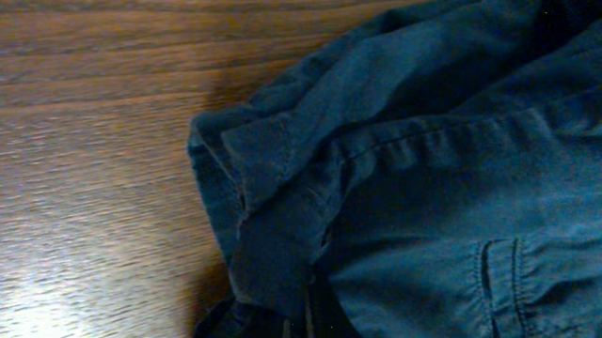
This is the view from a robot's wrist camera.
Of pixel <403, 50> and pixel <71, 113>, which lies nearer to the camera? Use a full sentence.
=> Between pixel <403, 50> and pixel <71, 113>, the one more in the foreground is pixel <71, 113>.
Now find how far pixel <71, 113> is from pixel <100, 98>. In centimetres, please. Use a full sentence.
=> The direct distance between pixel <100, 98> and pixel <71, 113> works out to 0.9 centimetres.
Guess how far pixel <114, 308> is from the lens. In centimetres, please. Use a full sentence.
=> The z-distance from the camera to pixel <114, 308> is 10.5 centimetres.
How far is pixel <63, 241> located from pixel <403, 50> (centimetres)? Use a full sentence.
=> Between pixel <63, 241> and pixel <403, 50>, the distance is 12.7 centimetres.
